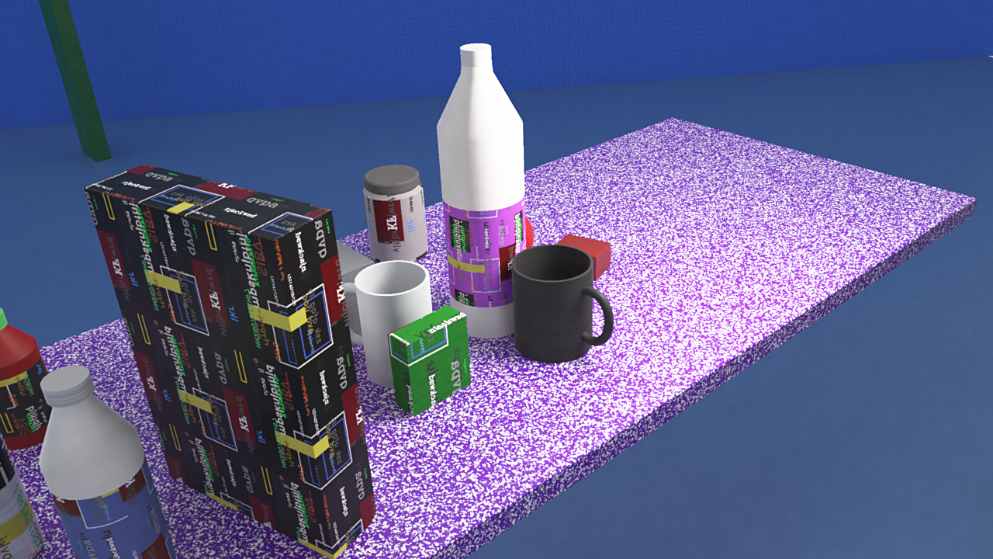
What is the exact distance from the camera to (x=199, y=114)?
4.110m

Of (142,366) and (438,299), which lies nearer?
(142,366)

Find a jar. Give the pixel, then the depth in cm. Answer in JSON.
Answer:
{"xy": [395, 213], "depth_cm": 105.2}

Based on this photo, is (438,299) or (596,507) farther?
(596,507)

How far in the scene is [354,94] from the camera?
4.153 meters

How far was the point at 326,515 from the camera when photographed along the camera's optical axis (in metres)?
0.638

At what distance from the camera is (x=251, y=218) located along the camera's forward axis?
0.555 meters

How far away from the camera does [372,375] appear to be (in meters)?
0.865

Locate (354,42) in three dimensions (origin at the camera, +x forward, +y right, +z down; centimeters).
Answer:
(403.5, -68.2, -114.1)

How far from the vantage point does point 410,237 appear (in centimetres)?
107.5

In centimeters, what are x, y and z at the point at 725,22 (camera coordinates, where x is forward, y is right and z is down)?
(418.5, 114.5, -128.4)

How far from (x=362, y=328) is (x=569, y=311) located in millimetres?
211

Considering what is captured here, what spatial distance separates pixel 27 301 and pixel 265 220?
2329 millimetres

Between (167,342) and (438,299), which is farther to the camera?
(438,299)

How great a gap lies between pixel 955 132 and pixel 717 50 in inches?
48.87

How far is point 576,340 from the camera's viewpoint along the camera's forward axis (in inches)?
34.63

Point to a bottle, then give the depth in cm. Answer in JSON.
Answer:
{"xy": [482, 195], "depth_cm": 85.1}

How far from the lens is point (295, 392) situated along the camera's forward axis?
0.586 meters

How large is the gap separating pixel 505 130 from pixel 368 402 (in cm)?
30.4
